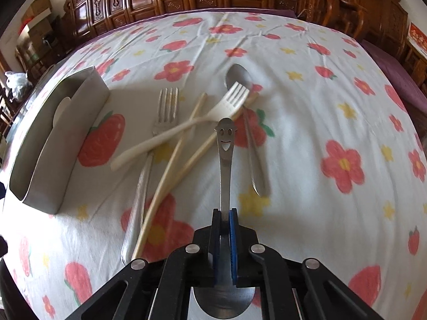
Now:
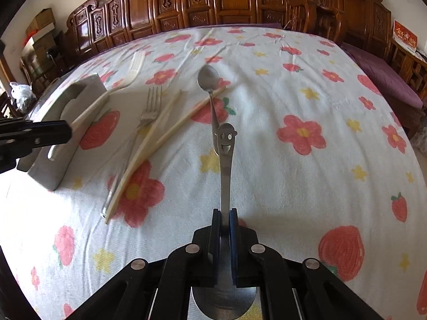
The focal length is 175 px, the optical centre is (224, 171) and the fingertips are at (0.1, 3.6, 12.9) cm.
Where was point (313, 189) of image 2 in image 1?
[351, 234]
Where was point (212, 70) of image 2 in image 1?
[242, 72]
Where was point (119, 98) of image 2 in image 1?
[122, 97]
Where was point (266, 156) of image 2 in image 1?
[311, 196]
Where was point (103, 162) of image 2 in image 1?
[112, 189]
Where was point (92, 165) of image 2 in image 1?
[97, 190]
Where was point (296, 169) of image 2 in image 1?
[337, 211]
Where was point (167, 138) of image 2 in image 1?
[194, 164]
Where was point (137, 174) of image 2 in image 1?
[159, 212]
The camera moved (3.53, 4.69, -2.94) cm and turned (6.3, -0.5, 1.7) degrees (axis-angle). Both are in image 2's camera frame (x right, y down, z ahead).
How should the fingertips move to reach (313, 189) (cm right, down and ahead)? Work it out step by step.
Match in image 1: (351, 234)
Lens distortion: too large to triangulate
Estimated depth ≈ 13.8 cm
Right of the camera ≈ 7.7 cm
Down from the camera ≈ 1.5 cm
From the fingertips = (right, down, depth) − fingertips = (7.7, 1.5, 13.8) − (0.1, 3.6, 12.9) = (7.6, -2.1, 0.9) cm
Between the fingers? no
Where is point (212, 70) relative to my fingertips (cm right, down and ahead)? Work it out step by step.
Match in image 1: (242, 72)
Lens distortion: too large to triangulate
Estimated depth ≈ 20.9 cm
Right of the camera ≈ -1.7 cm
Down from the camera ≈ -13.7 cm
From the fingertips = (right, down, depth) − fingertips = (-1.7, -13.7, 20.9) − (0.1, 3.6, 12.9) = (-1.8, -17.3, 8.0) cm
Between the fingers? no
